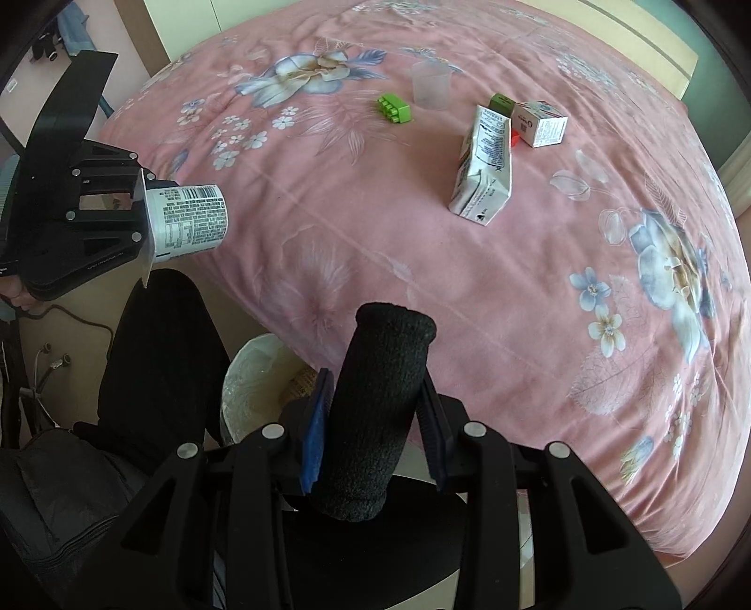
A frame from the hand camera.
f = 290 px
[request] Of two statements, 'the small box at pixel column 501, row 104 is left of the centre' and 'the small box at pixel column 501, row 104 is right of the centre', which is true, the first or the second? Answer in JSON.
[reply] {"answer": "the second"}
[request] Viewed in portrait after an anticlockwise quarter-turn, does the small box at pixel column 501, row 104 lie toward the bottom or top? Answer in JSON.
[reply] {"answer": "top"}
